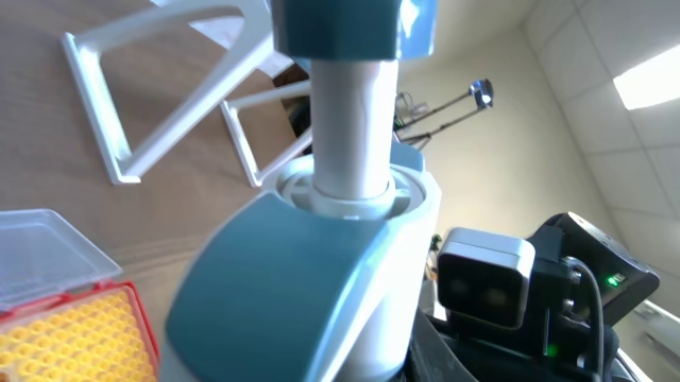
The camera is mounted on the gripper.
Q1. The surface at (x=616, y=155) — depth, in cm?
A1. about 324 cm

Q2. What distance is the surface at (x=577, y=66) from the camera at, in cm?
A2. about 323 cm

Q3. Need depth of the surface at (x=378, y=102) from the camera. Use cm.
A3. about 6 cm

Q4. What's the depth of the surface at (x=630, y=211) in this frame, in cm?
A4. about 338 cm

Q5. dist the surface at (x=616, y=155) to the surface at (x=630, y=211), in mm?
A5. about 614 mm

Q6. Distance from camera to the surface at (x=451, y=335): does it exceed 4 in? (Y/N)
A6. Y

